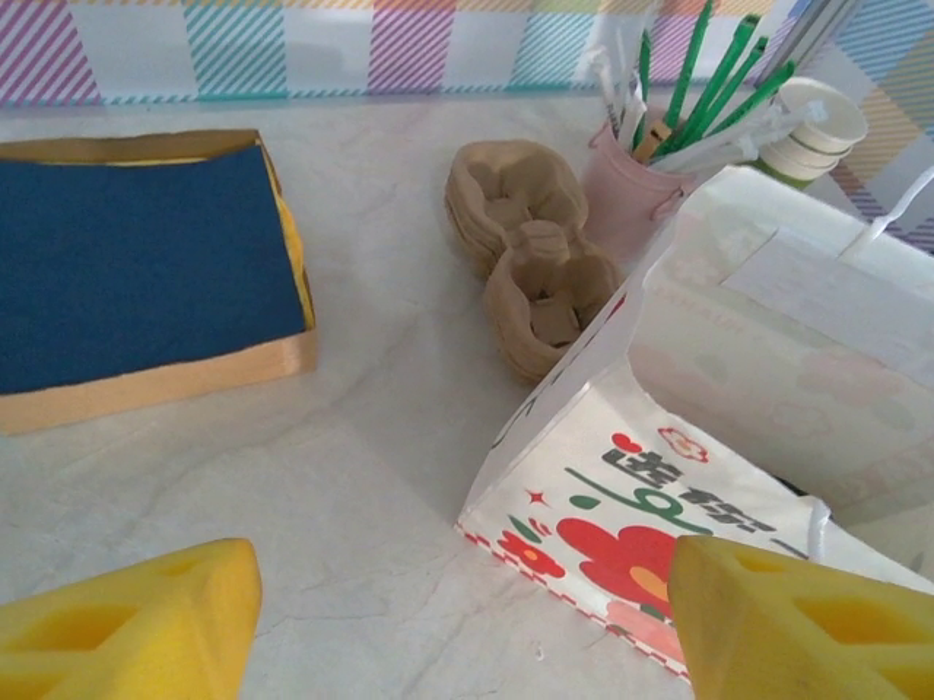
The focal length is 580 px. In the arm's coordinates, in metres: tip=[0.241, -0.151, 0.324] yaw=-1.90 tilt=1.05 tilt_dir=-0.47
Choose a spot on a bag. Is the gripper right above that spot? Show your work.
Bag: at (604, 470)
Spot straight below the gripper: (344, 684)
Offset right in the picture ~ 0.085 m
Offset up in the picture ~ 0.066 m
Picture right, in the arm's axes = (cos(yaw), sin(yaw)) = (cos(-1.90), sin(-1.90)) = (-0.323, -0.946)
Picture up, in the arm's axes = (-sin(yaw), cos(yaw)) = (0.946, -0.323)
Move = offset right * picture right + offset up * picture up = 0.085 * (-0.323, -0.946) + 0.066 * (0.946, -0.323) = (0.035, -0.102) m
Target = tip + move = (0.241, -0.151) + (0.035, -0.102) = (0.276, -0.253) m
Length of the move = sqrt(0.035**2 + (-0.102)**2) = 0.108 m
Lined up (within 0.02 m)? 0.108 >= 0.02, so no
